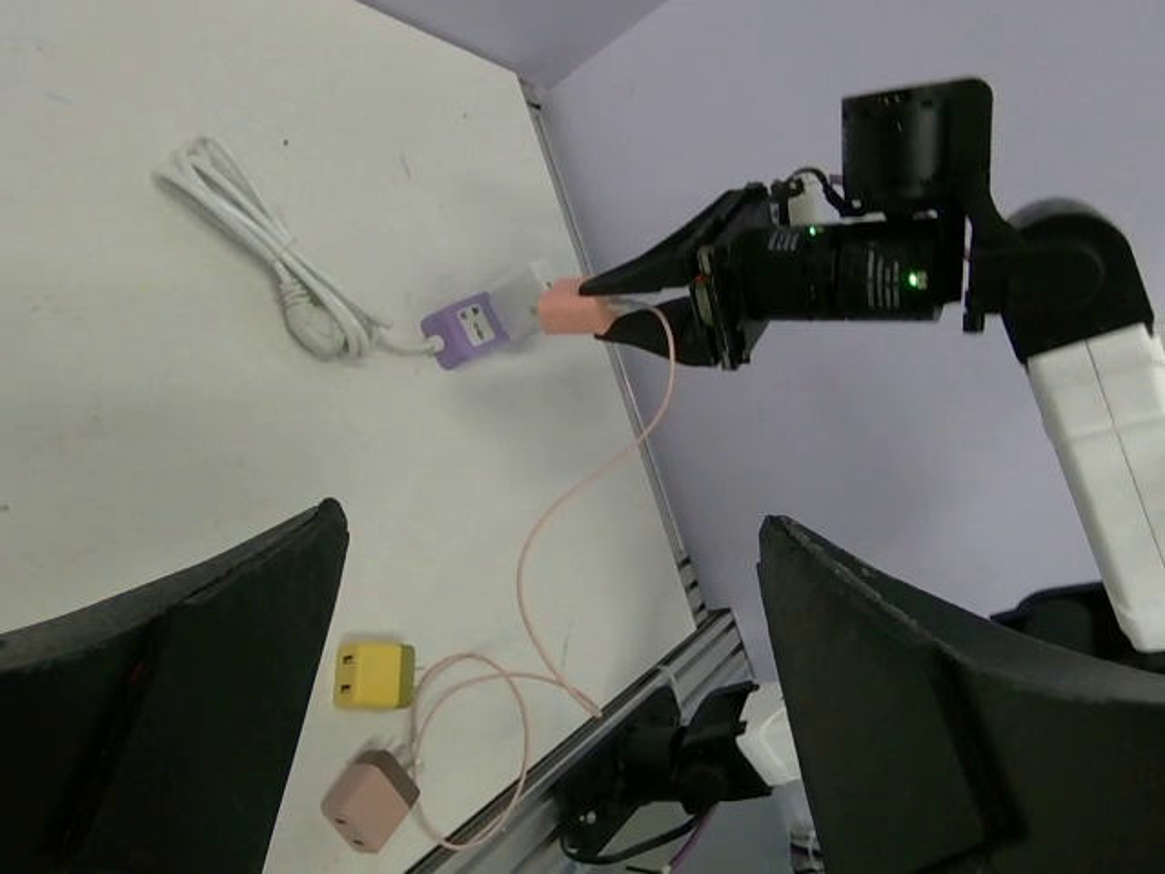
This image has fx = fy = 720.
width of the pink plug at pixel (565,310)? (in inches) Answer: 1.9
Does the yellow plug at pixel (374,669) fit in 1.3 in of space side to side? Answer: Nope
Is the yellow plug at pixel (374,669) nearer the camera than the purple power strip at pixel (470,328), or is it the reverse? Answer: yellow plug
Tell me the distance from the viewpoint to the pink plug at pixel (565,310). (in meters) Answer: 0.463
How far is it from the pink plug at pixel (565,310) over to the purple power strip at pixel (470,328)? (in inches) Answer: 6.8
